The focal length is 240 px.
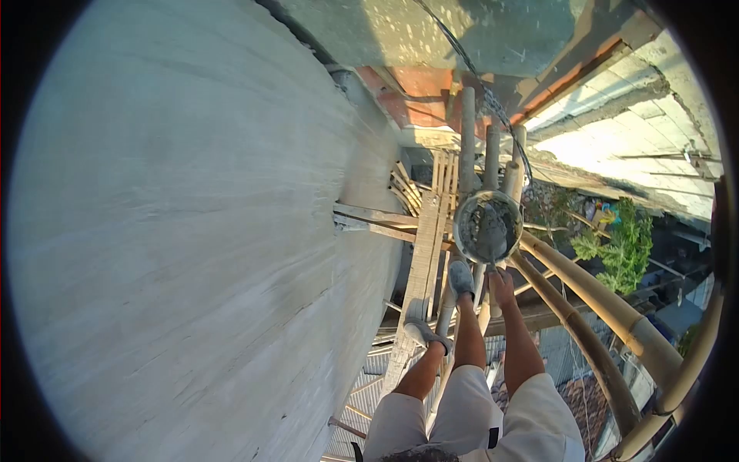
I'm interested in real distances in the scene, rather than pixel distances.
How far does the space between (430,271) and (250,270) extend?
728 mm

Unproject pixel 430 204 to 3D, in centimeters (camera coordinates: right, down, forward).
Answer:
(25.4, -12.8, 96.2)

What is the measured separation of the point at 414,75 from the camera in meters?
0.944

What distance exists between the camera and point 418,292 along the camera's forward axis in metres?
1.021

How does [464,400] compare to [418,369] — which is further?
[418,369]

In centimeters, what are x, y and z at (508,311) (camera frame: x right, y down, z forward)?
(33.2, 18.2, 47.5)

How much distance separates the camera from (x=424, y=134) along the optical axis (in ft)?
7.653

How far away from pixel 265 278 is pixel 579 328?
859 mm

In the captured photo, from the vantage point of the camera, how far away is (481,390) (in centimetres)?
48.1

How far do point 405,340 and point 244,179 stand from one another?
0.988 m

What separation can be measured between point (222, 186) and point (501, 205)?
86.3 centimetres

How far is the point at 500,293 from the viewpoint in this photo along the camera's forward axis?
508mm

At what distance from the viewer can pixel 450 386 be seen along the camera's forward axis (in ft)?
1.761

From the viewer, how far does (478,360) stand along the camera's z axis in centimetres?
62.6

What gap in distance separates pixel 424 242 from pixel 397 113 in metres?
1.071

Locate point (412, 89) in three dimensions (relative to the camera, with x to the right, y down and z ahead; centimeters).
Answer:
(23.8, -80.4, 110.8)

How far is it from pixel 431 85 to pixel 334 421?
7.964 ft

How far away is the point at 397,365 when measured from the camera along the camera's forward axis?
111.9 centimetres

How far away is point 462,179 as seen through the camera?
2.991 feet
